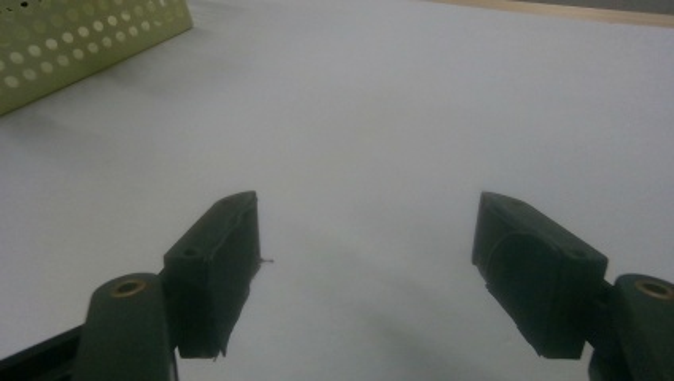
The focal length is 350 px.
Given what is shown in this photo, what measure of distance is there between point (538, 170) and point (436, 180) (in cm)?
5.7

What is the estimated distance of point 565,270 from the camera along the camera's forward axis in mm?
66

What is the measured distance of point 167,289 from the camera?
66 millimetres

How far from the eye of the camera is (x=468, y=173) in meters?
0.20

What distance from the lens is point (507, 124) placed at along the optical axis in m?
0.22

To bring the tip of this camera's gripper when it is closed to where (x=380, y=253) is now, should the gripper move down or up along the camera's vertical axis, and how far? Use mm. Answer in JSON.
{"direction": "down", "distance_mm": 23}

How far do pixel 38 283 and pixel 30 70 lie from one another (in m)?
0.24

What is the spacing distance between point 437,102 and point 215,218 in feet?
0.69

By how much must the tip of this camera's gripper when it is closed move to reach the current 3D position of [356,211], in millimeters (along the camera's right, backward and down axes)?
(2, -73, 5)

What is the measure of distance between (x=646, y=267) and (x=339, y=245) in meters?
0.13

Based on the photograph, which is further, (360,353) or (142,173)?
(142,173)

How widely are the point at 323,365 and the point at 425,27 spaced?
0.33 meters

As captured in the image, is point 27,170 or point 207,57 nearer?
point 27,170

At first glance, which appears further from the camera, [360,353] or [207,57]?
[207,57]

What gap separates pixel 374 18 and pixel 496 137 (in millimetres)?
233

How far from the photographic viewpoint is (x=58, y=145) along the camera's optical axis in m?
0.26

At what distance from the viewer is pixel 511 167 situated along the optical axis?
19.6 centimetres

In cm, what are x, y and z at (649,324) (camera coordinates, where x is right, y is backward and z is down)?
(4.9, -5.4, 2.1)

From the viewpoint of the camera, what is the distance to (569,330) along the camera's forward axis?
2.74 inches

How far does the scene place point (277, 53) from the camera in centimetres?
34.0

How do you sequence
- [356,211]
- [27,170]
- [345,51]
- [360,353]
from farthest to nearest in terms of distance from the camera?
1. [345,51]
2. [27,170]
3. [356,211]
4. [360,353]

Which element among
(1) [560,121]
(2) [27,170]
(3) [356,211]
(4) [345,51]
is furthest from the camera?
(4) [345,51]

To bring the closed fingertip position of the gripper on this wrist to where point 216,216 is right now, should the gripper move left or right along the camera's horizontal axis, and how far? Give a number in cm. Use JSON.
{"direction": "left", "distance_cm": 3.8}

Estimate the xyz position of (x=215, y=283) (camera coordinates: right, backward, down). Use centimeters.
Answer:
(-2.4, -6.9, 1.8)

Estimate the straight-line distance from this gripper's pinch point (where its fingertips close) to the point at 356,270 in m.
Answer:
0.06

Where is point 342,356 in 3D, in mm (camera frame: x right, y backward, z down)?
(2, -135, 65)

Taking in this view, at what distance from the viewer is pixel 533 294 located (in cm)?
7.4
